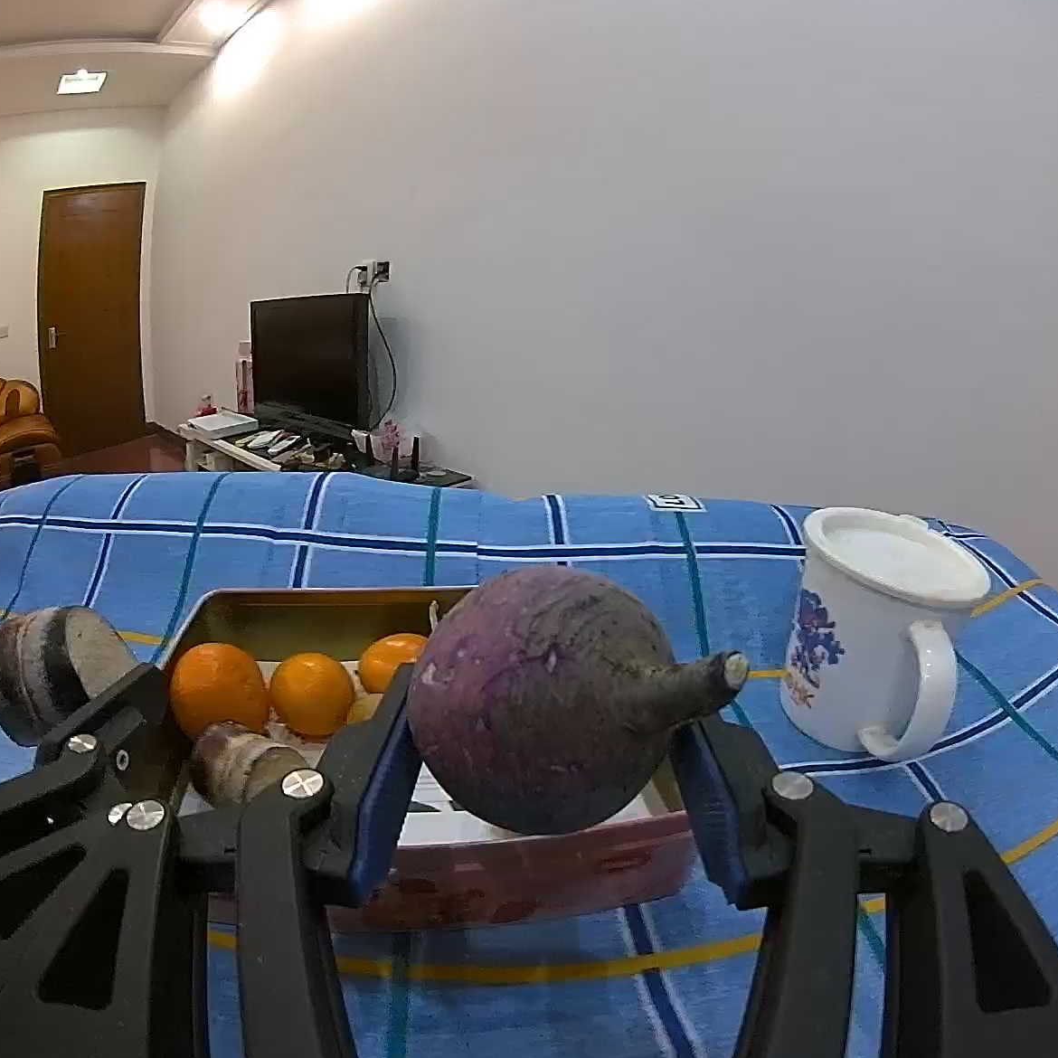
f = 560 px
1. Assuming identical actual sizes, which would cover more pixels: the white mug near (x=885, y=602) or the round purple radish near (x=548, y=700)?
the round purple radish
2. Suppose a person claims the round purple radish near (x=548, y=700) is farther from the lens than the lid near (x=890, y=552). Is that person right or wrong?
wrong
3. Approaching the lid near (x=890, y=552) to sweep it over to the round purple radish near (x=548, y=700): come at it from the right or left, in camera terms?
right
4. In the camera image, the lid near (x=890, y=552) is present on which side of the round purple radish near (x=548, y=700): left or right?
right
